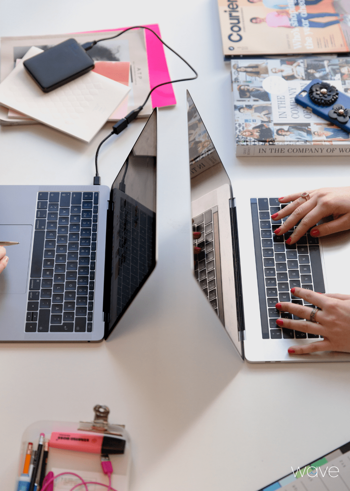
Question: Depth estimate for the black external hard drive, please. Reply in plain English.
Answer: Close to 105.5 cm.

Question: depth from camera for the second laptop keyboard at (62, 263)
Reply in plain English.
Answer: I'd estimate 89.5 cm.

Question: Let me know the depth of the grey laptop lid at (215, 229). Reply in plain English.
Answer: 84.2 cm from the camera.

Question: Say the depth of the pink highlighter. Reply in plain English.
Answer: That's 75.4 cm.

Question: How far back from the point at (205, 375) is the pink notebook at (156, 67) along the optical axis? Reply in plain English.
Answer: By about 26.9 cm.

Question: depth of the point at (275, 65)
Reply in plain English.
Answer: I'd estimate 105.8 cm.

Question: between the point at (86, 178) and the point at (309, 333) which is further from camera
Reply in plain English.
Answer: That's the point at (86, 178).

